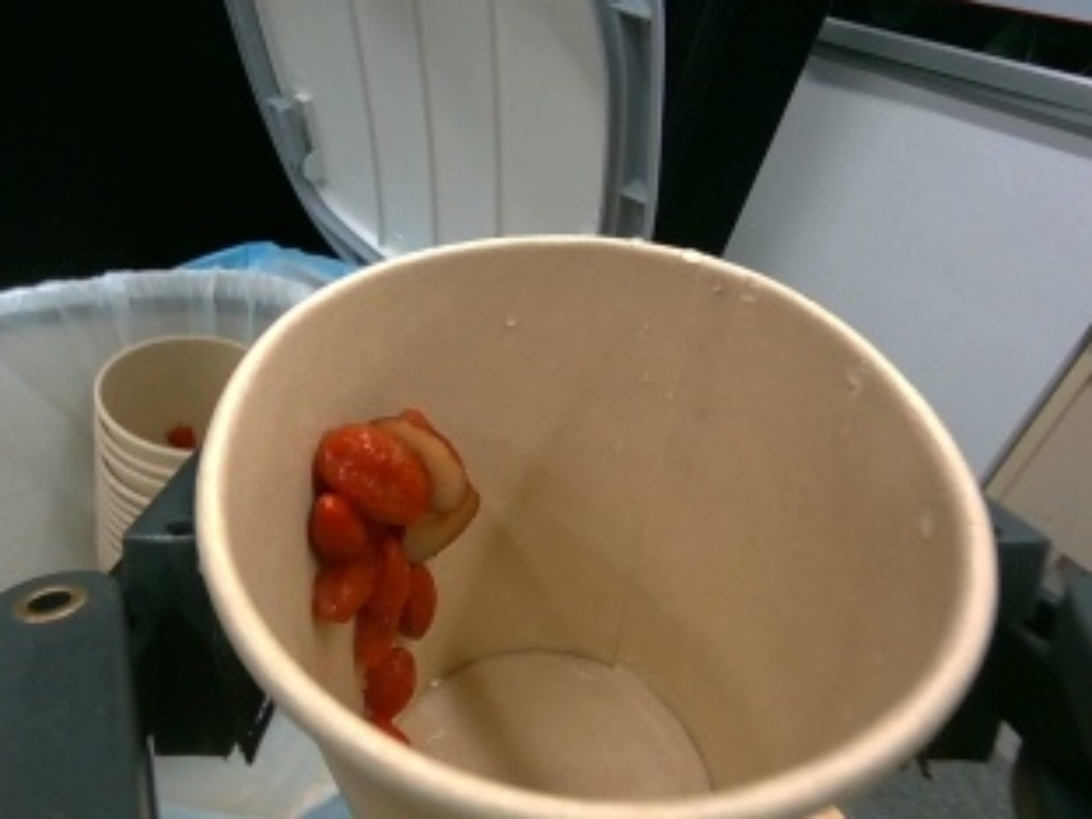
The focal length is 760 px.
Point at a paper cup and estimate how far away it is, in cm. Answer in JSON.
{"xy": [701, 652], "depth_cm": 12.7}
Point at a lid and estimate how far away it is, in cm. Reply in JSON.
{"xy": [456, 92], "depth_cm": 22.9}
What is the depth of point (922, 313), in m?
1.381
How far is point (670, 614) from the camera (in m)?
0.135
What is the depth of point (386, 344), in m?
0.099
